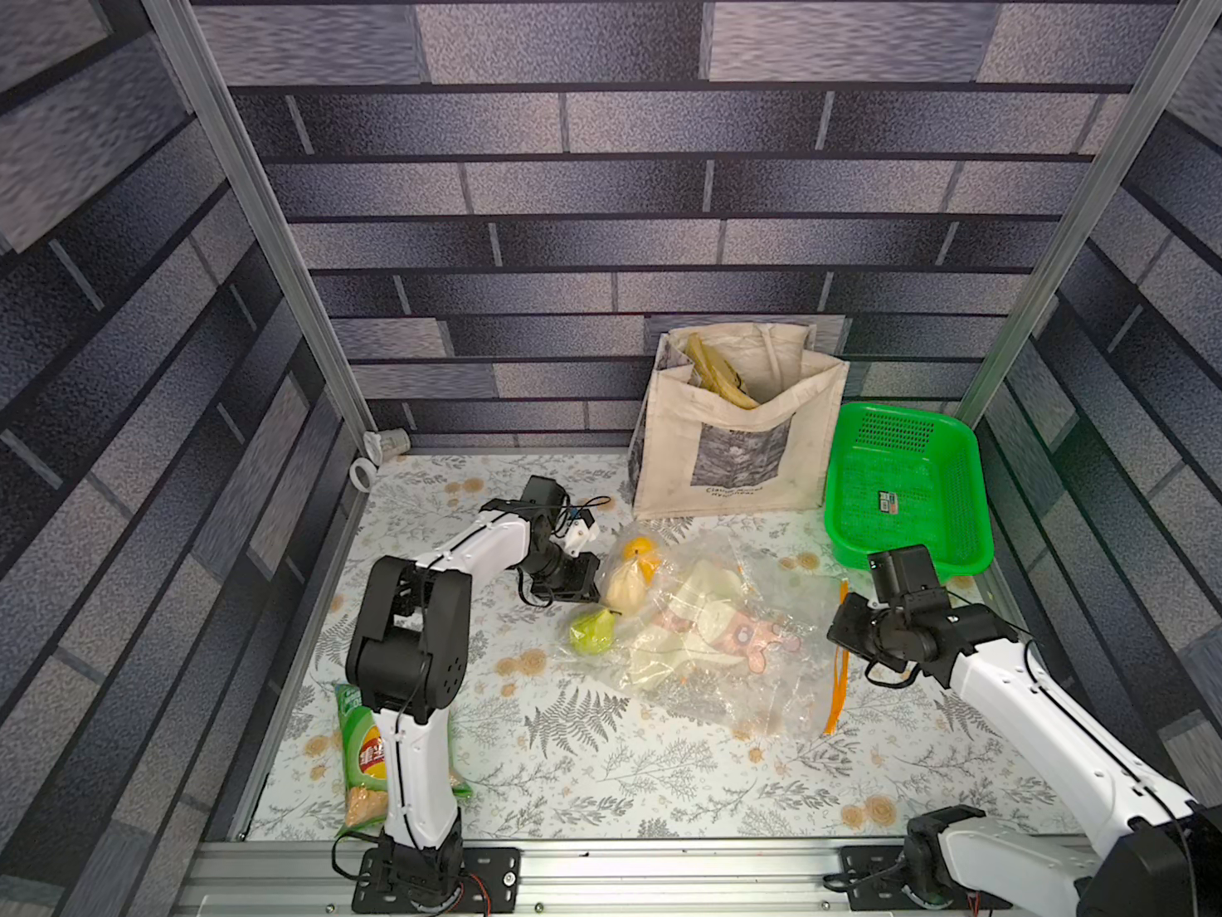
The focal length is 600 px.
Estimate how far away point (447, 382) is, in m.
1.149
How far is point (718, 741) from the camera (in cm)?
86.9
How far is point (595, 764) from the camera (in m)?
0.850
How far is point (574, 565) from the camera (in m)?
0.887
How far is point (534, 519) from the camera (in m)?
0.751
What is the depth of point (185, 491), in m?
0.740
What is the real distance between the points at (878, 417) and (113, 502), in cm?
119.1
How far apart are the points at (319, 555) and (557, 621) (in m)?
0.457
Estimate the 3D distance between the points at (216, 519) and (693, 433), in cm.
68.7
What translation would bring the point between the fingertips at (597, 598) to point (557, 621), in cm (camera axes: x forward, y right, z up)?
2.1, -6.8, -4.2
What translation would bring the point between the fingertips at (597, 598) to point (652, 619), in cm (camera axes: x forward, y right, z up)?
-1.9, 8.8, -3.0
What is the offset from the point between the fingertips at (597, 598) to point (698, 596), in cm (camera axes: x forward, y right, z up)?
-4.4, 15.7, 1.1
